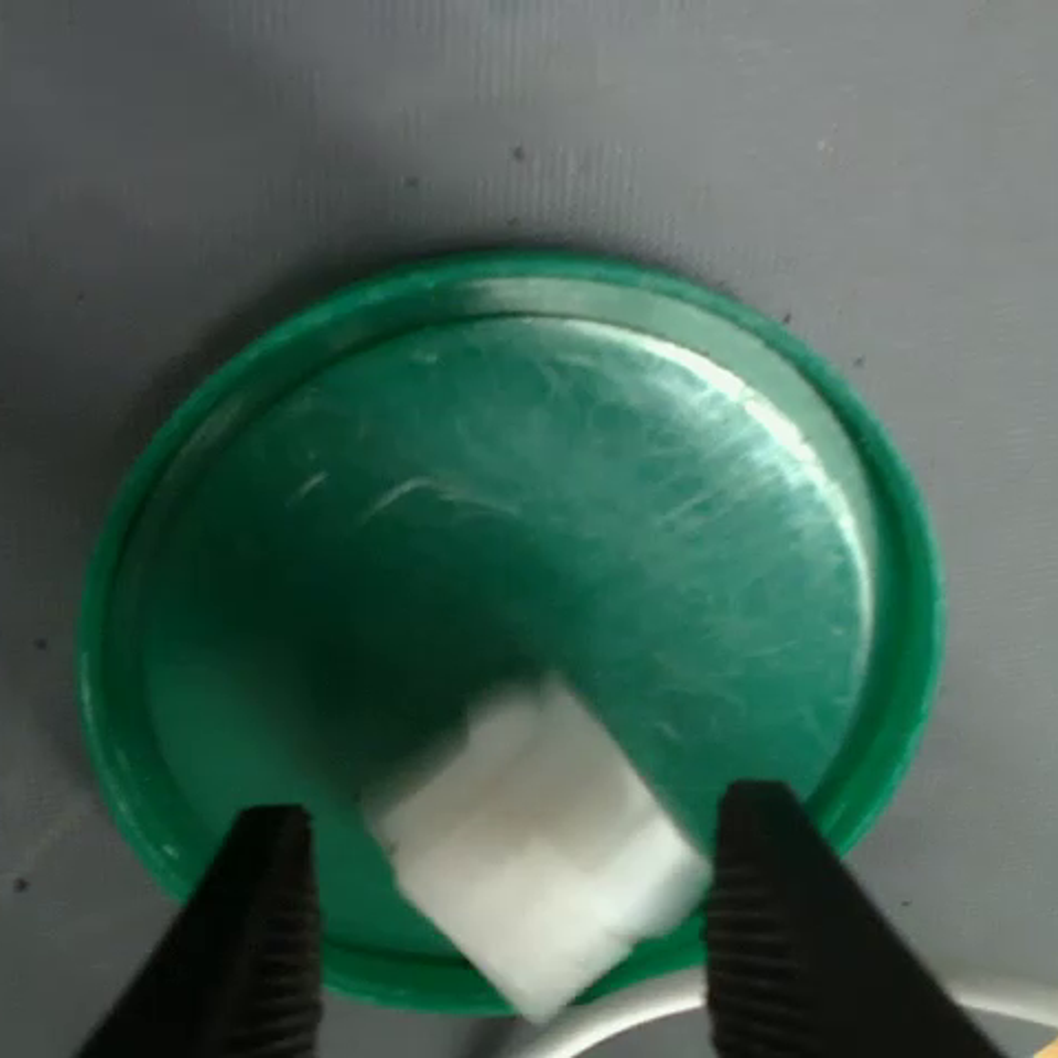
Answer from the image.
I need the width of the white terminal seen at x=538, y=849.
1.1 inches.
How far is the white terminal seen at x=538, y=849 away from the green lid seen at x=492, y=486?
1.5 inches.
